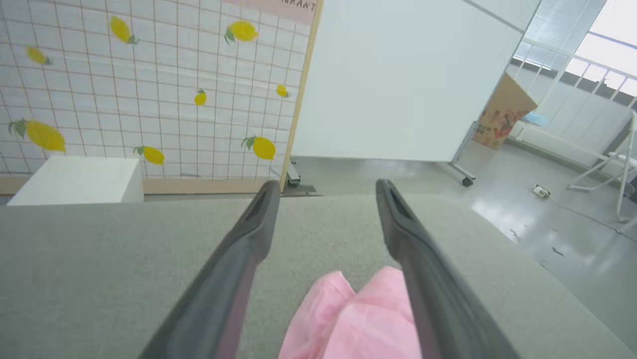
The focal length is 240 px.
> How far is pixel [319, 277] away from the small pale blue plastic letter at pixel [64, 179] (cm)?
I can't spot any small pale blue plastic letter.
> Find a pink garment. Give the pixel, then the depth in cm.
[349, 319], 18.4 cm
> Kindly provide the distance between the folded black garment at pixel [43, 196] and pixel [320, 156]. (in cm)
I can't tell, because I don't see any folded black garment.
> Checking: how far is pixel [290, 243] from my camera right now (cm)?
Roughly 31.5 cm from the viewpoint.
